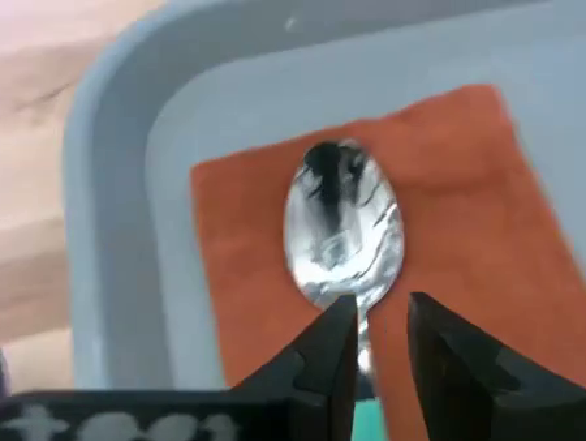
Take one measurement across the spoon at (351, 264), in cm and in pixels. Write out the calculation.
Real size: about 3.9 cm
Edge pixels: (288, 264), (401, 264)
Size in the image = 401 - 288 = 113 px
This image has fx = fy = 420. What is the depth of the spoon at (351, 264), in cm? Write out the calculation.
Depth = focal length * real size / size in the image = 420 * 3.9 / 113 = 14.5 cm
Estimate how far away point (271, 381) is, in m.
0.062
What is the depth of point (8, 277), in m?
0.151
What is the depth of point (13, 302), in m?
0.148
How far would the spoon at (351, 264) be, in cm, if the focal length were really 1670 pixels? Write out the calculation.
Depth = focal length * real size / size in the image = 1670 * 3.9 / 113 = 57.6 cm
